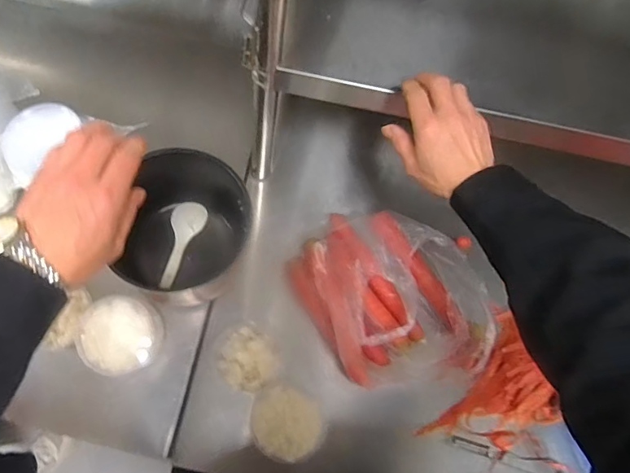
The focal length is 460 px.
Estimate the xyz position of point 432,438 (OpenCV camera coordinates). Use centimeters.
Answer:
(17.7, 31.4, 72.4)

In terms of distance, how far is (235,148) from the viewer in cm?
111.4

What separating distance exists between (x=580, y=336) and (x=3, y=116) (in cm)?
87.2

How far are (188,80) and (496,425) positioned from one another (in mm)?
938

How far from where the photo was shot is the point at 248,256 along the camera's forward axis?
3.477 feet

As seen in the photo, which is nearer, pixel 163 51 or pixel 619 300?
pixel 619 300

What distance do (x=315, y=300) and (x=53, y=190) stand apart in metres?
0.476

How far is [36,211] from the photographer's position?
0.315 m

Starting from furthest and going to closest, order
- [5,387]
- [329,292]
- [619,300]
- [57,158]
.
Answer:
[329,292]
[619,300]
[57,158]
[5,387]

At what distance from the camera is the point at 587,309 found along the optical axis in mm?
394

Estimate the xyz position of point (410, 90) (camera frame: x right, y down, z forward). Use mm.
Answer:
(103, -162, 543)

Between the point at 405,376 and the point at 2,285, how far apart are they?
590 mm

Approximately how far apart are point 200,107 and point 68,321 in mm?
627

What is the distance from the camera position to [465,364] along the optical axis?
2.446 feet

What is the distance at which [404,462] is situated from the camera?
0.735m

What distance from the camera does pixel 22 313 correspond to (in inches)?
11.56

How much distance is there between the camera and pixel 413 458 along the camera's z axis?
0.729 meters

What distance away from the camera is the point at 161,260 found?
0.744m

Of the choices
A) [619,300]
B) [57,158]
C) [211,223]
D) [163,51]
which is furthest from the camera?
[163,51]

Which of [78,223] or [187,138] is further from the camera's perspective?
[187,138]

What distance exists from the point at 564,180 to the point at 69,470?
150.3 cm

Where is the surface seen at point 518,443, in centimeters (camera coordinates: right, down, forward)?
(30.9, 32.2, 73.9)
